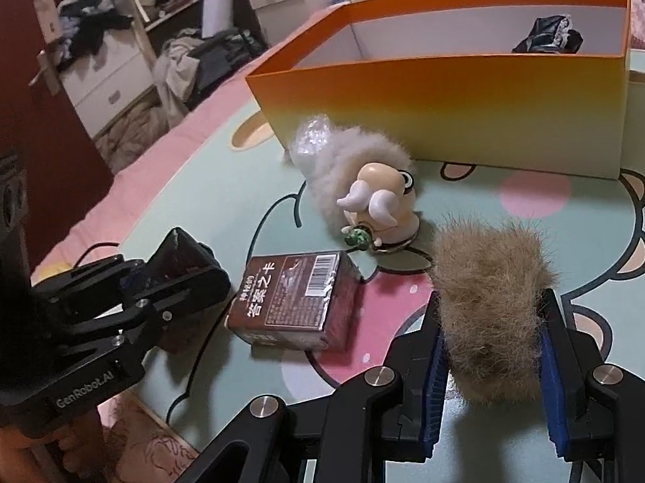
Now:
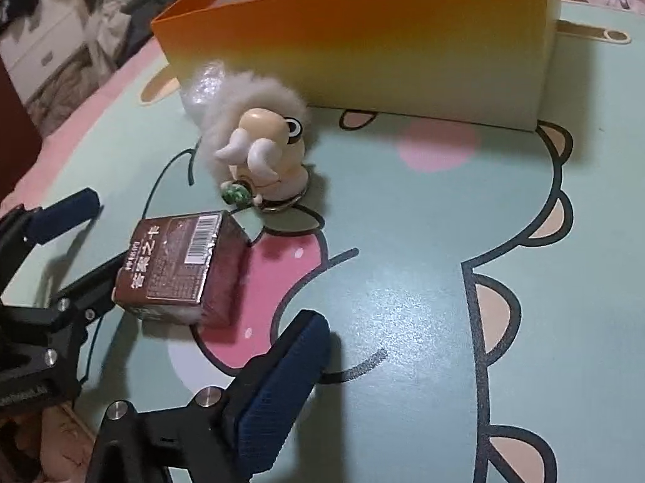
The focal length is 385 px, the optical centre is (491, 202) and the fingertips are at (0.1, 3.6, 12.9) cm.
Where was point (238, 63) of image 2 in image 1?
[337, 117]
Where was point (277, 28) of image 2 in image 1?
[376, 88]
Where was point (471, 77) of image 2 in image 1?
[561, 134]
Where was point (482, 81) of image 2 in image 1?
[571, 137]
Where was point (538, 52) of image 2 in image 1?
[619, 110]
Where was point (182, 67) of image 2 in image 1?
[281, 119]
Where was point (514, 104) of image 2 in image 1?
[599, 156]
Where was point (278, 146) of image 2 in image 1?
[397, 196]
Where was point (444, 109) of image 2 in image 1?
[537, 161]
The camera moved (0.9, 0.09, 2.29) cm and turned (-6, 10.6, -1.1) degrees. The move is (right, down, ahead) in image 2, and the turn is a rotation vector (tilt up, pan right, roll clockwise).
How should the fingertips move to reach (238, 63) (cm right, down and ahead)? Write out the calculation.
Same point in image 1: (337, 117)
Lens distortion: too large to triangulate
Estimated depth ≈ 16.4 cm
Right of the camera ≈ -13.5 cm
Down from the camera ≈ -7.4 cm
Offset = (right, down, depth) - fingertips = (-13.5, -7.4, 16.4) - (0.1, 3.6, 12.9) = (-13.6, -11.0, 3.5) cm
Would closing now pinch that exact spot? no
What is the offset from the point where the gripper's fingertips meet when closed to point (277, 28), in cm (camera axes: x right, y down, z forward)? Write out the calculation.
Same point in image 1: (376, 88)
Lens distortion: too large to triangulate
Estimated depth ≈ 14.3 cm
Right of the camera ≈ -9.7 cm
Down from the camera ≈ -7.9 cm
Offset = (right, down, depth) - fingertips = (-9.7, -7.9, 14.3) - (0.1, 3.6, 12.9) = (-9.8, -11.5, 1.4) cm
Would closing now pinch that exact spot? no
